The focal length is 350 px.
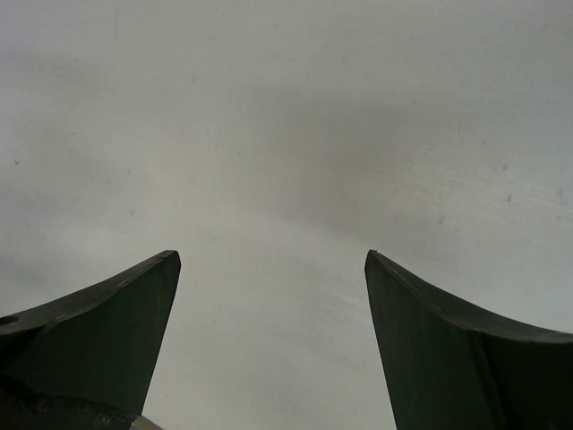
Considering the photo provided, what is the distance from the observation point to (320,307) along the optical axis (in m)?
0.29

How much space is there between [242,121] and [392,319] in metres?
0.25

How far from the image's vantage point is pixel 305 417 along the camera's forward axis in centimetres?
30.0

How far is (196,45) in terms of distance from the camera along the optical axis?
0.33m

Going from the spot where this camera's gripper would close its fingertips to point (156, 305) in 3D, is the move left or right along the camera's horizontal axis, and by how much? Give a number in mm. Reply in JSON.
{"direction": "left", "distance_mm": 40}

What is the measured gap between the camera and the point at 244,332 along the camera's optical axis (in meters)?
0.32

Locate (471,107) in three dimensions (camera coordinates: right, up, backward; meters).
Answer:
(0.131, 0.080, -0.247)

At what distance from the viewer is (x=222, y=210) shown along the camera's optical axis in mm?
325

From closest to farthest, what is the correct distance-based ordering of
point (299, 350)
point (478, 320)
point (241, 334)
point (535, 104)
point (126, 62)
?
1. point (478, 320)
2. point (535, 104)
3. point (299, 350)
4. point (241, 334)
5. point (126, 62)

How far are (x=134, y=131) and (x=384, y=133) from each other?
0.25 metres

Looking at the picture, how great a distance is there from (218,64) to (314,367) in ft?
0.93

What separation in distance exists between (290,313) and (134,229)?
0.19m

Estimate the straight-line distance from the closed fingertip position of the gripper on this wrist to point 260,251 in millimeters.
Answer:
164

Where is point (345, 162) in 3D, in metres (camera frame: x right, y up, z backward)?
(0.047, 0.046, -0.282)

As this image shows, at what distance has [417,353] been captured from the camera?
0.304 ft

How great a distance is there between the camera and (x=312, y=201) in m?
0.29

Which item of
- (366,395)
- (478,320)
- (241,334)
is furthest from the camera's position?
(241,334)

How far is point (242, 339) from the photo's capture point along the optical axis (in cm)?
32.1

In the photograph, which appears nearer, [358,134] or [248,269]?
[358,134]

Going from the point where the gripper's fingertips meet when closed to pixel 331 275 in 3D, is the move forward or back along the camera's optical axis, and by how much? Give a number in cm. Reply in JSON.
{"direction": "forward", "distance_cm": 13.9}

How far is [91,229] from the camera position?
390mm

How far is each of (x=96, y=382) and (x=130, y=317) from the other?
21 millimetres

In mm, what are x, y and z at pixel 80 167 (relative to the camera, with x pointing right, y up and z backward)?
(-235, 60, -395)

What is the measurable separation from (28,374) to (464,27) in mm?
303

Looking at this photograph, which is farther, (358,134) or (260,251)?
(260,251)

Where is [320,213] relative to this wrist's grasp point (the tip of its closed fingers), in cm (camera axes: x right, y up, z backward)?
(3.4, 2.2, -14.1)

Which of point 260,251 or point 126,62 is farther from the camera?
point 126,62
